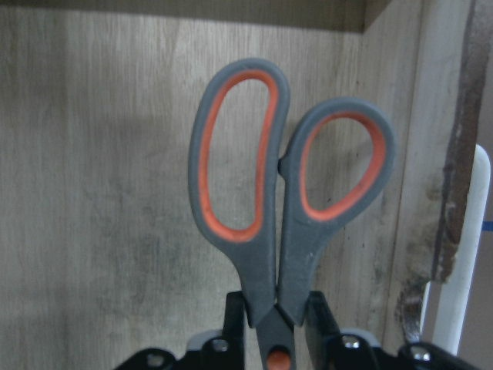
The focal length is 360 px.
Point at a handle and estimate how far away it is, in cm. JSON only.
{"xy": [249, 247], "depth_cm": 13.8}
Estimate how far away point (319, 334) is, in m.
0.13
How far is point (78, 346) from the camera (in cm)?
20.1
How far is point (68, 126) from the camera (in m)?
0.18
